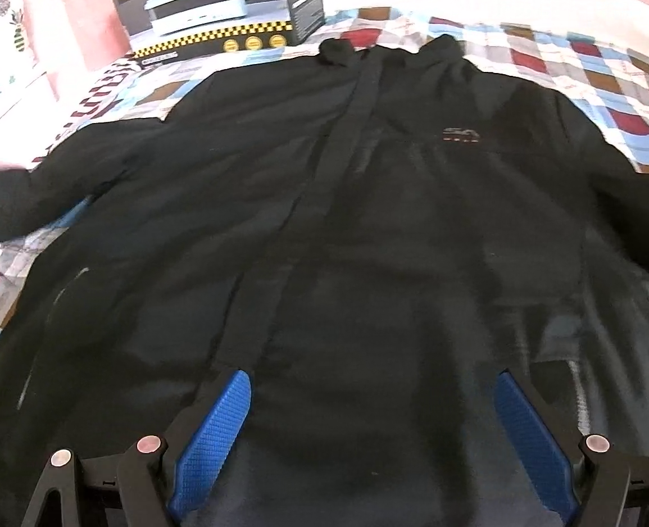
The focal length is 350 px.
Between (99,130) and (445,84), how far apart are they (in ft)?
1.302

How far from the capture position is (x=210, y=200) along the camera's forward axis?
0.257 meters

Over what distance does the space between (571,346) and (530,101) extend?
26.0 centimetres

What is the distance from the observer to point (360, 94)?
33.0 cm

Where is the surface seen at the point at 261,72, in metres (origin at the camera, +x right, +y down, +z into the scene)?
(-0.085, -0.238, 0.382)

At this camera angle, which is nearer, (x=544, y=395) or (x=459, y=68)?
(x=544, y=395)

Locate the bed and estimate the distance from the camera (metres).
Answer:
(624, 71), 0.402 metres

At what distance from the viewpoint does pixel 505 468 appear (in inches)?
4.29

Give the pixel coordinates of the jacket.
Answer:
(371, 218)

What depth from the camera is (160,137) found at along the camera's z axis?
315 mm

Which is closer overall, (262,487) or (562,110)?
(262,487)

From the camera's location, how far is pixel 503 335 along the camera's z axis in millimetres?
153

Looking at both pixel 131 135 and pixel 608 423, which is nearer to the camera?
pixel 608 423

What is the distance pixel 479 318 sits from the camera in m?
0.161

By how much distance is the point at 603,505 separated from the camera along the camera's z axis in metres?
0.038

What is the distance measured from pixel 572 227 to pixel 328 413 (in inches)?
7.77

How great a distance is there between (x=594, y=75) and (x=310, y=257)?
62.9cm

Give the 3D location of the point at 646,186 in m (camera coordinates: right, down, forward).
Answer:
(0.234, -0.062, 0.167)

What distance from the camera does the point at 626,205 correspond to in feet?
0.574
